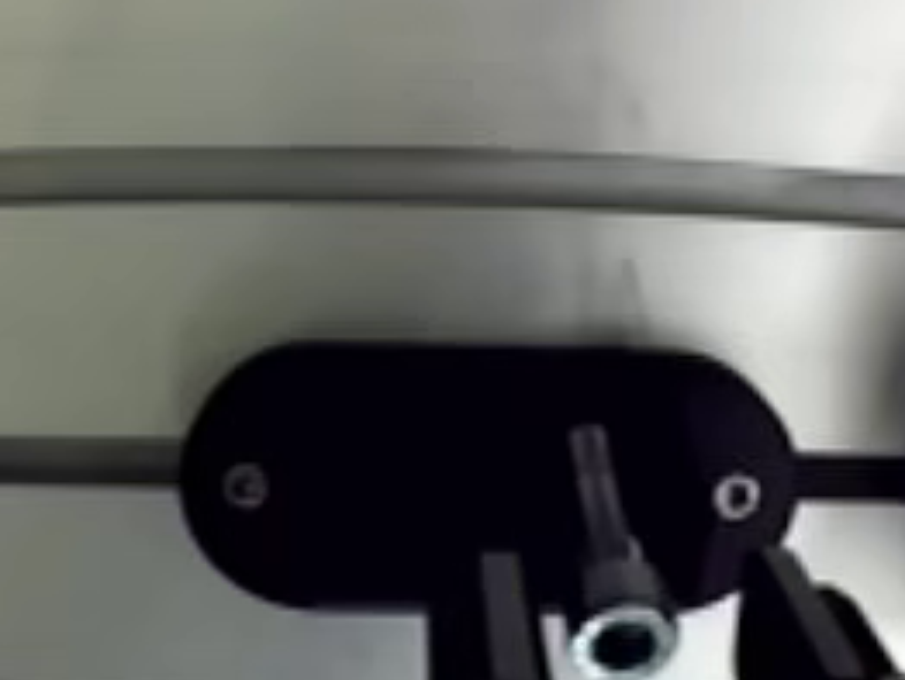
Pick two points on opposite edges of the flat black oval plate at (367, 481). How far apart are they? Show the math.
Physical span ≈ 10.4 cm
Edges: (181, 473), (799, 487)
Apparent span = √((799 − 181)² + (487 − 473)²) = 618 px
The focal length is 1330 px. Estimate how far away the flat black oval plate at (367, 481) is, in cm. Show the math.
Depth = focal length × physical span ÷ apparent span = 1330 × 10.4 ÷ 618 = 22.4 cm
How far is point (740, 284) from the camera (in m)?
0.218
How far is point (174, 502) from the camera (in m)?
0.231
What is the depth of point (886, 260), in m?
0.216
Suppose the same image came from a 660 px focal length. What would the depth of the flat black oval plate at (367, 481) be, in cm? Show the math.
Depth = focal length × physical span ÷ apparent span = 660 × 10.4 ÷ 618 = 11.1 cm
